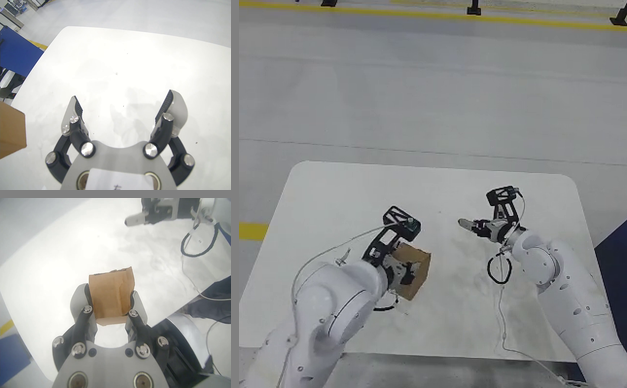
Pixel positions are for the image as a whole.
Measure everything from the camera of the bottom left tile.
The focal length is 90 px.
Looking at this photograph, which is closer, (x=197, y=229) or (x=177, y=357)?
(x=197, y=229)

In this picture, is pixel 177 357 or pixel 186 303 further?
pixel 177 357

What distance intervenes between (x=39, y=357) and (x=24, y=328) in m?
0.139

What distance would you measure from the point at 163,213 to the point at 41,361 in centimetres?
65.0

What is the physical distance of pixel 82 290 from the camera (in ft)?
0.398

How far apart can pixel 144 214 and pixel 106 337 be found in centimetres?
38.8

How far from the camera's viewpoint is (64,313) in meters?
0.344

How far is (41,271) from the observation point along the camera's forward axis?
14.00 inches

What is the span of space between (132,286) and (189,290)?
331mm

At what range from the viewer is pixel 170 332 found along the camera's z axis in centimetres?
68.6

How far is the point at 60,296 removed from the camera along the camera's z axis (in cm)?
34.7

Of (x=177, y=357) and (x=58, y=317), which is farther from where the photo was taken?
(x=177, y=357)

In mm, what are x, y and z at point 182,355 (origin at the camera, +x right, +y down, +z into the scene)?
(530, 473, 605)

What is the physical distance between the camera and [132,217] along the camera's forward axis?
19.1 cm

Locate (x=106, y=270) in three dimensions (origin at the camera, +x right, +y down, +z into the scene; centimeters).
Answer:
(-2.4, -8.7, 34.1)

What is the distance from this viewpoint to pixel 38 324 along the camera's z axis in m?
0.349

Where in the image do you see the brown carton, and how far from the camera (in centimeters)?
(112, 282), 12.1 centimeters

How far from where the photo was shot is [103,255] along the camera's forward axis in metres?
0.343
